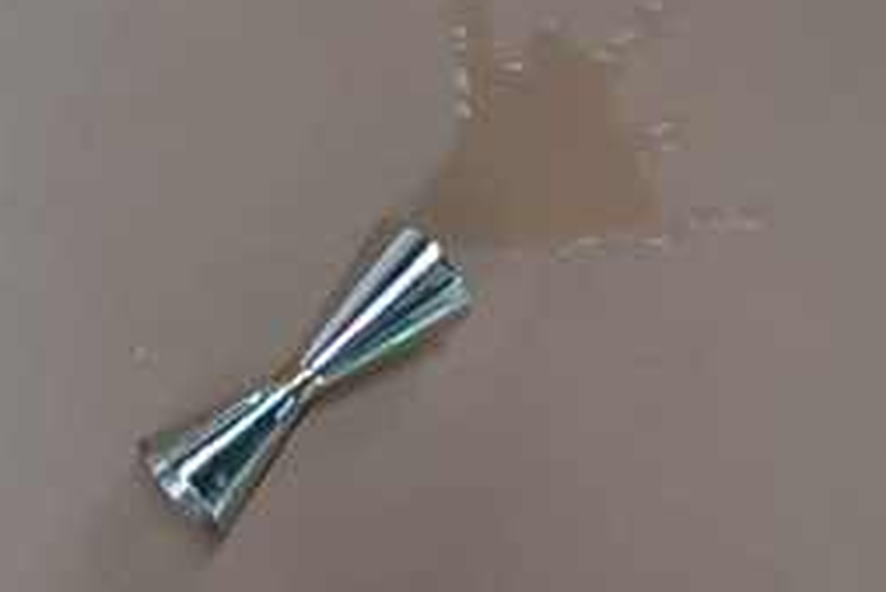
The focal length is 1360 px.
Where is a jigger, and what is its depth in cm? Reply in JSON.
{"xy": [306, 380], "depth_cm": 48.4}
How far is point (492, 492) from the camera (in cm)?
50.4
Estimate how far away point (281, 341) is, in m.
0.483
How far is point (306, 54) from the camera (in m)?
0.506
